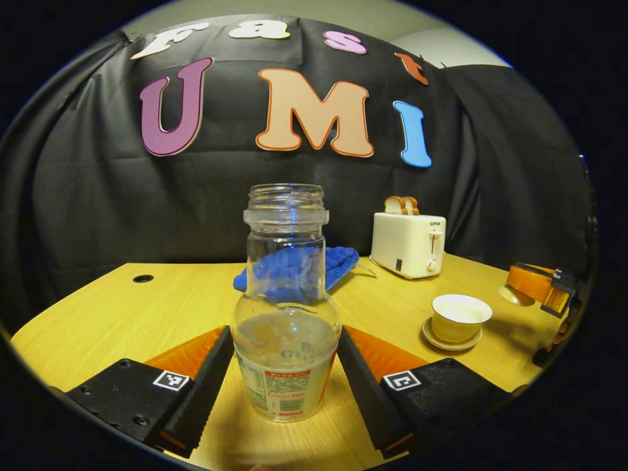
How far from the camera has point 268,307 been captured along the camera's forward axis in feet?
0.295

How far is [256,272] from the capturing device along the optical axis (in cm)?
9.2

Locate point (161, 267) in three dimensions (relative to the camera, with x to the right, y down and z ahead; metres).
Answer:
(-0.395, 0.094, 0.434)

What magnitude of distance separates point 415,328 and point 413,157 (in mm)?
586

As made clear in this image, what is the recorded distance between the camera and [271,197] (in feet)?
0.284

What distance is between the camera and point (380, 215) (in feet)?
1.772

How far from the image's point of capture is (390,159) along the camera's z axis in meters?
0.566

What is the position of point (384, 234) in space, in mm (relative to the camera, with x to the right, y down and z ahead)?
(184, -4, 519)

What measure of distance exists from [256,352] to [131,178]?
559 mm

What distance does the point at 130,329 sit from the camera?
0.571 ft

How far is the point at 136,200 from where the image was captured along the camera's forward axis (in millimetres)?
380

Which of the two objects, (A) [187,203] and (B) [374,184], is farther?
(B) [374,184]

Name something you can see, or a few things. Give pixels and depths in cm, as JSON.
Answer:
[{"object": "light wooden table", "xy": [129, 320], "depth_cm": 19.2}]

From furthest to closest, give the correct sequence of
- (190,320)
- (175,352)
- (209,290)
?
(209,290), (190,320), (175,352)

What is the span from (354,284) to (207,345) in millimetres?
348

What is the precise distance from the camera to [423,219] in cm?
40.0

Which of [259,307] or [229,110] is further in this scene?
[229,110]

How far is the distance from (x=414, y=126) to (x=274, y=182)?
1.787ft
